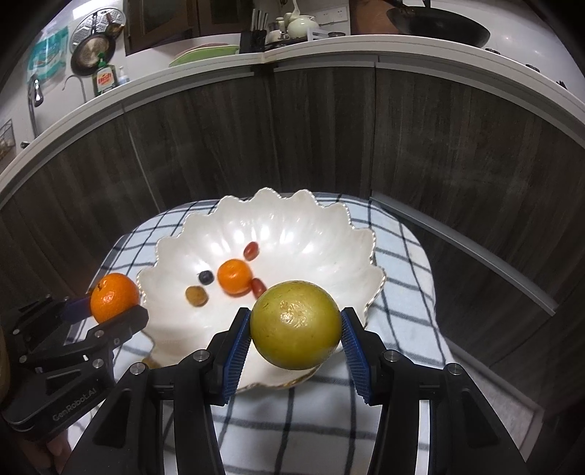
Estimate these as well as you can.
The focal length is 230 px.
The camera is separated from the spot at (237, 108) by 57.1 cm.
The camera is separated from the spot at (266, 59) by 49.0 cm.
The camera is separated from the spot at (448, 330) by 54.2 cm.
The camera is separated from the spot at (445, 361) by 18.3 cm.
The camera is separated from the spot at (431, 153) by 36.3 cm.
